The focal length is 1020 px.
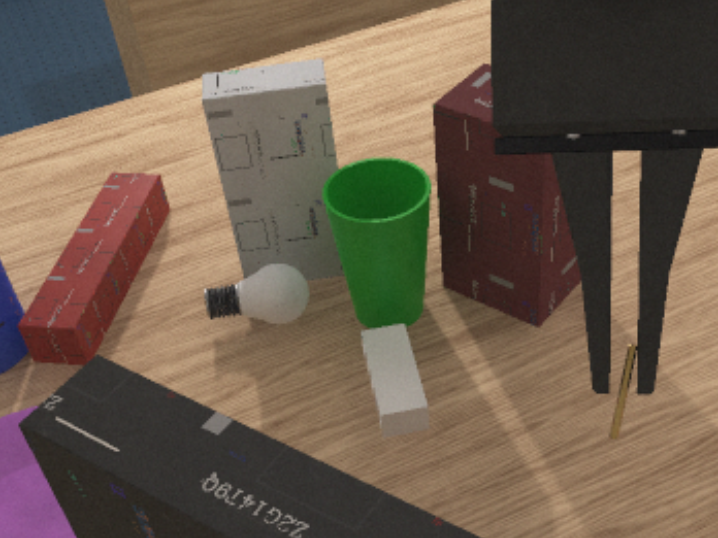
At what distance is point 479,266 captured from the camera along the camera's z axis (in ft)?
2.53

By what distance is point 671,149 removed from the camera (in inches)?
13.33

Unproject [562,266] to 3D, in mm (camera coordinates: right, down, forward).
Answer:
(152, -1, 760)

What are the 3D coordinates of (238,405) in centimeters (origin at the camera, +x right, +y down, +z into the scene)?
(-8.8, 10.0, 73.8)

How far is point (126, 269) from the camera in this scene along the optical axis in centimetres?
84.4

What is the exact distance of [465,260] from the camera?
77.7 centimetres

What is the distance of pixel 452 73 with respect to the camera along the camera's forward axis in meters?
1.06

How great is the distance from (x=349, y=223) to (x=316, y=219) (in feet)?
0.31

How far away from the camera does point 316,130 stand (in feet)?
2.45

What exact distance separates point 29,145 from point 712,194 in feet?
2.15

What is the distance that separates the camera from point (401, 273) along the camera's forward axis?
738mm

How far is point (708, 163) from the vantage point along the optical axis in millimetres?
903
